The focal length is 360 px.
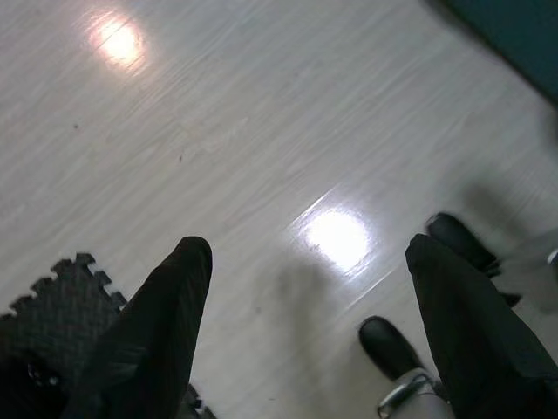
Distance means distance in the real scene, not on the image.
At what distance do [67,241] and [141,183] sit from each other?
19.0cm

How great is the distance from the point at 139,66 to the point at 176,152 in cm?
21.5

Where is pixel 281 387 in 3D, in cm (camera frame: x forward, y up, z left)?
(62.3, -31.2, 0.2)

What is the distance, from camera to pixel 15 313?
66.2cm

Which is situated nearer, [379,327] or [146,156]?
[379,327]

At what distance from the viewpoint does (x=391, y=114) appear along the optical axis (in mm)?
652

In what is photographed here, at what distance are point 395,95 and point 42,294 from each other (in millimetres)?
749

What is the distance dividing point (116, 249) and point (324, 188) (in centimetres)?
40.8

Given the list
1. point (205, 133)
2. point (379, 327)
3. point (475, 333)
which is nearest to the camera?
point (475, 333)

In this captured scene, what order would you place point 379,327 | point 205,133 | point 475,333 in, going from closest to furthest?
point 475,333
point 379,327
point 205,133

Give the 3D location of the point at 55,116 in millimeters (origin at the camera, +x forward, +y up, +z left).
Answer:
(754, 197, 484)

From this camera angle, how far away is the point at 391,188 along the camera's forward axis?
2.101ft

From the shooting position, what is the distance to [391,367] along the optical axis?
22.49 inches

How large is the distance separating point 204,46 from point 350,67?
30.0 centimetres

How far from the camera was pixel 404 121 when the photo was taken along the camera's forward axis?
647 mm

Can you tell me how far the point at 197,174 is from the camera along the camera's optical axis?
68.0cm

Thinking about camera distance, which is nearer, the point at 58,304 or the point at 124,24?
the point at 58,304

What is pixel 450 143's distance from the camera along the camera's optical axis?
2.070 feet

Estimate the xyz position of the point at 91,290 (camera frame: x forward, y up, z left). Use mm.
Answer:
(640, -147, 344)

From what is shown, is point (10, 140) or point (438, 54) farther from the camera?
point (10, 140)

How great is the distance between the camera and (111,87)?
74.5 cm

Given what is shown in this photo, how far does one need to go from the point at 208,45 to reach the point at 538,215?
0.69 meters

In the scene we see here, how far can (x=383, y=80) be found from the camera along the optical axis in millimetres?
662
